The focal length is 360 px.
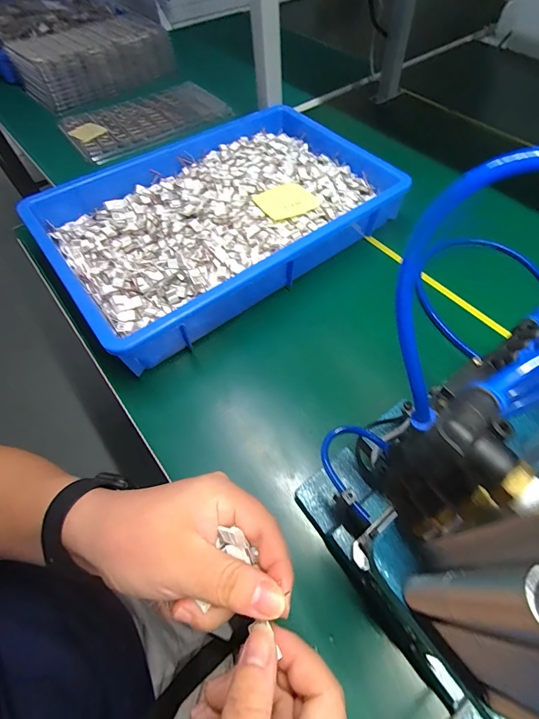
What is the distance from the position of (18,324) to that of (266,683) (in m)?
2.052

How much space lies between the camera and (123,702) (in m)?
0.355

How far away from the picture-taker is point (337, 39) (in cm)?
119.0

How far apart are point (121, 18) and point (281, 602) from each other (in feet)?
3.922

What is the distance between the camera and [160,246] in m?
0.482

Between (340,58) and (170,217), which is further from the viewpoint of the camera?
(340,58)

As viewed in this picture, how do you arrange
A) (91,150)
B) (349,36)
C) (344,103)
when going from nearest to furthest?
(91,150) < (344,103) < (349,36)

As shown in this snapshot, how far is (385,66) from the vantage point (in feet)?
2.248

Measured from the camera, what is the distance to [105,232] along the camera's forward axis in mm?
491

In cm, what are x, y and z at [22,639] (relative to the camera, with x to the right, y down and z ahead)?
(-20.0, 22.5, 33.3)

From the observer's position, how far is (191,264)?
0.437 meters

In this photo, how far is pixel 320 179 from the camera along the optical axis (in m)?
0.504

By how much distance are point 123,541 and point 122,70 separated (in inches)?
37.14

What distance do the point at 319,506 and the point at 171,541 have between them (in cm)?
14.5

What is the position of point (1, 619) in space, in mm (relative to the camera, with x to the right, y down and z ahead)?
(-214, 206, 328)

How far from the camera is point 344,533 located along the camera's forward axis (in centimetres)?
29.9

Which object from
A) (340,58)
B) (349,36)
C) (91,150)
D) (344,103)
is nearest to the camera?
(91,150)

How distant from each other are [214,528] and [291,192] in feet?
1.390

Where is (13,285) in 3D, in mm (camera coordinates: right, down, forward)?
(-1174, -354, 1726)

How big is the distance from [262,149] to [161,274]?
0.289 meters

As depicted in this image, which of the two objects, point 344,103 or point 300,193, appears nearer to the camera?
point 300,193

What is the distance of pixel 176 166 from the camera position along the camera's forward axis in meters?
0.525

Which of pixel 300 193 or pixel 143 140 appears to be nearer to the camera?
pixel 300 193
